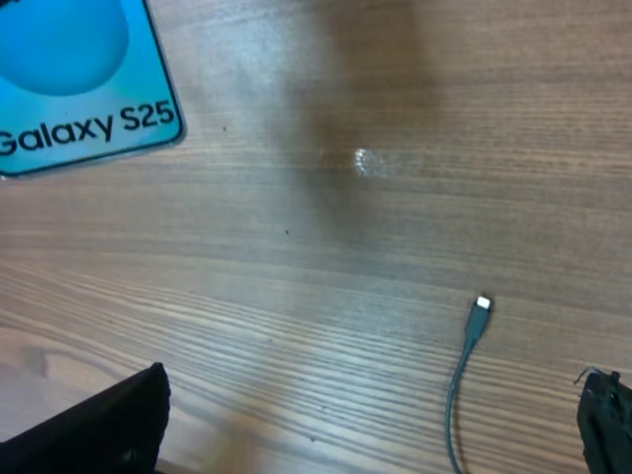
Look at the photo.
In this image, how far are the gripper's fingertips from the phone at (67,91)?

15.8 cm.

